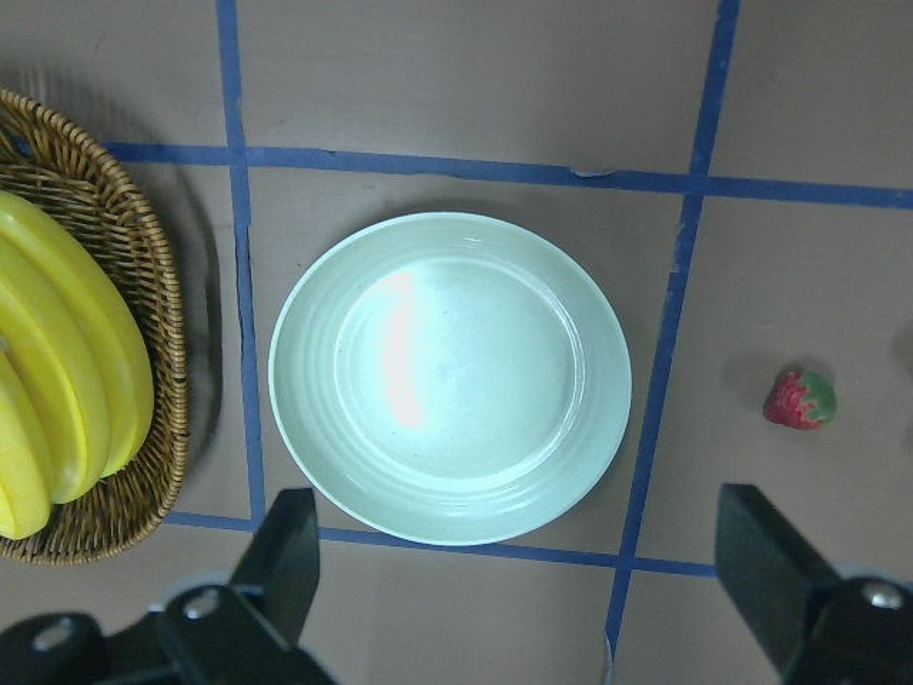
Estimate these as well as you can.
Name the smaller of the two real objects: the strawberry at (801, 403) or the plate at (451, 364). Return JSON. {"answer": "strawberry"}
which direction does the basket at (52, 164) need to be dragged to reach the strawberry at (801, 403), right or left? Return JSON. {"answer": "right"}
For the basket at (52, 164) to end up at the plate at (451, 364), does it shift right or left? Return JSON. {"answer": "right"}
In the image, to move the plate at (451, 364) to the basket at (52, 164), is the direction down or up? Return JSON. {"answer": "up"}
